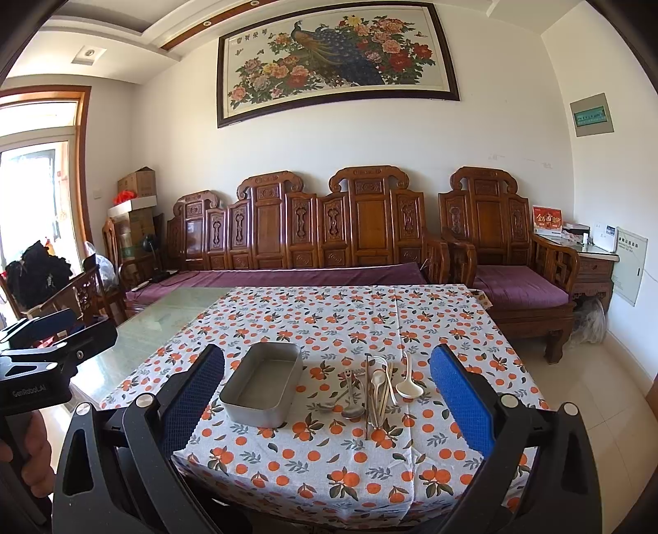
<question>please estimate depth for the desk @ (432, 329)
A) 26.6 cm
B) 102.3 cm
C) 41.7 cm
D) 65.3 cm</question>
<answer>D)</answer>
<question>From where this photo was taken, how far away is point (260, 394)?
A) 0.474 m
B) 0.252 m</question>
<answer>A)</answer>
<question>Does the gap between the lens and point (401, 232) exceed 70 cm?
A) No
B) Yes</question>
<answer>B)</answer>
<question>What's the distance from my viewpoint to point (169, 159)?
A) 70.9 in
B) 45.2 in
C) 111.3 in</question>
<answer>A)</answer>
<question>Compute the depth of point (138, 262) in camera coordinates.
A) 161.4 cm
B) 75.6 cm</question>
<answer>A)</answer>
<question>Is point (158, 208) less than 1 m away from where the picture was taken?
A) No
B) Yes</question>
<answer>A)</answer>
